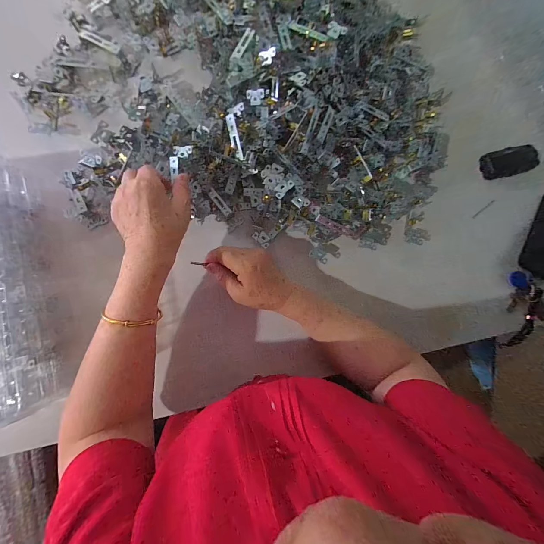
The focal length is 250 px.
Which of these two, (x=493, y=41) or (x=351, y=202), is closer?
(x=351, y=202)

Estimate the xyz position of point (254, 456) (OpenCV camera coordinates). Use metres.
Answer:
(-0.016, 0.169, 0.227)

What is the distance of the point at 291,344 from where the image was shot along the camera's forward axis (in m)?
0.417

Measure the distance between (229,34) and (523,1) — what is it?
1.792 feet

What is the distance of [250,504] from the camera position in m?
0.203

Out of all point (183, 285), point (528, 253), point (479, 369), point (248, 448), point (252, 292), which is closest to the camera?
point (248, 448)

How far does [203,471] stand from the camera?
227 millimetres

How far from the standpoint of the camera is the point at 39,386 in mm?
331

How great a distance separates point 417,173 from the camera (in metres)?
0.474

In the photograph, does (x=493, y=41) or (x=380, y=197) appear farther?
(x=493, y=41)

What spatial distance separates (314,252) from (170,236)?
231 millimetres

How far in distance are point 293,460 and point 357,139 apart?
0.475m

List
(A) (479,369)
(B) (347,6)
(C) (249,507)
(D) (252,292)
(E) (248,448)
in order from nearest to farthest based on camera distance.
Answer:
(C) (249,507) < (E) (248,448) < (D) (252,292) < (B) (347,6) < (A) (479,369)

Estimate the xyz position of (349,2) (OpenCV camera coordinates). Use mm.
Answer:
(145, -503, 464)

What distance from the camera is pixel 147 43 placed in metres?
0.419

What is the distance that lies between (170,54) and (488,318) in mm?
849

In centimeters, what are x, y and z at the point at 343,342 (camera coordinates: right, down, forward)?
(11.2, 11.0, 38.7)

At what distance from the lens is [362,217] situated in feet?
1.471

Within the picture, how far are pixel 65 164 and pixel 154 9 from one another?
1.010 ft

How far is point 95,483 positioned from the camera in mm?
229

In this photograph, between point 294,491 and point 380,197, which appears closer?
point 294,491

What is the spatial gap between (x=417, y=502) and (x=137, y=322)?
30.6 cm

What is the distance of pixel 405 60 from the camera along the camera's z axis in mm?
474
